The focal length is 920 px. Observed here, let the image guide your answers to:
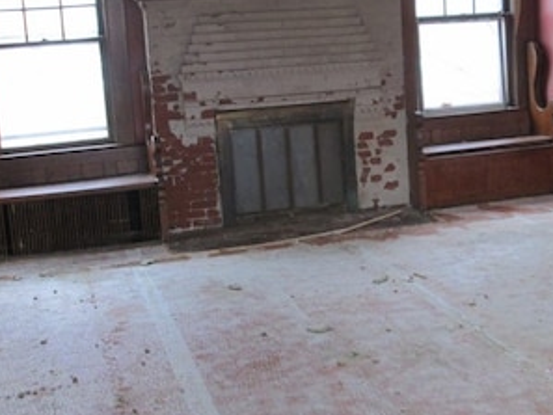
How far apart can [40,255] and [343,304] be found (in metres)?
2.53

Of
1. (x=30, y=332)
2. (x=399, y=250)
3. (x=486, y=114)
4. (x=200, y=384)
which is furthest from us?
(x=486, y=114)

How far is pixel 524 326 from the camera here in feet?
14.5

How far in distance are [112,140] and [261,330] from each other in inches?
110

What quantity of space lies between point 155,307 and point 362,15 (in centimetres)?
281

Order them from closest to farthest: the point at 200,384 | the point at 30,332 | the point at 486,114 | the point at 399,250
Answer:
the point at 200,384 → the point at 30,332 → the point at 399,250 → the point at 486,114

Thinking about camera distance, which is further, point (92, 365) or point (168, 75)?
point (168, 75)

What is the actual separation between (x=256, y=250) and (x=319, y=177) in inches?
33.8

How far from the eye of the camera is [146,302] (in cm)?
529

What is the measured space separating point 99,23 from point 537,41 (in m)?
3.51

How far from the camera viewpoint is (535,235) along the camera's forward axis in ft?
20.1

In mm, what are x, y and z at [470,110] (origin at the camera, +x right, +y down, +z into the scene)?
(1604, -802, 7453)

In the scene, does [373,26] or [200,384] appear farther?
[373,26]

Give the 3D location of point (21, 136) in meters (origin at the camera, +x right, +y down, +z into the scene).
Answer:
(-1.83, -0.52, 6.84)

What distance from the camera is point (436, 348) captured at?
4228 millimetres

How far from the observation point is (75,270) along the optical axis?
240 inches

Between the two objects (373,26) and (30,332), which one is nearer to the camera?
(30,332)

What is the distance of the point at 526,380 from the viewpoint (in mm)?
3793

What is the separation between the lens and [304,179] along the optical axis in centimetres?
684

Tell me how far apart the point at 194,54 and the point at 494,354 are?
3337 mm

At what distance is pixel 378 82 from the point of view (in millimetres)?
6801

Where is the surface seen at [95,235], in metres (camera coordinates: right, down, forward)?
(-1.27, 0.19, 6.68)

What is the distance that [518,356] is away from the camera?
405 centimetres
